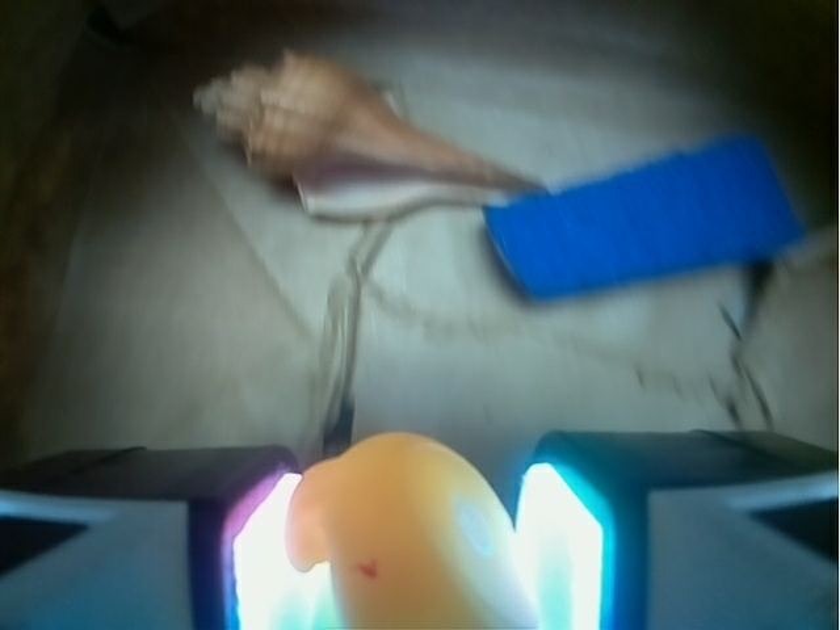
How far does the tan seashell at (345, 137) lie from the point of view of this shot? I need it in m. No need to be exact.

about 0.10 meters

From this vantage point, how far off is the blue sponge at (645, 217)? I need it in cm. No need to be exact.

about 9 centimeters

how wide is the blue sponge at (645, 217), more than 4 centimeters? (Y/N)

N

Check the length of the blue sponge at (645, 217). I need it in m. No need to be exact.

about 0.07 meters

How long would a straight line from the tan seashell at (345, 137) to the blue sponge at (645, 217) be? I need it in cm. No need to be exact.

about 7 centimeters

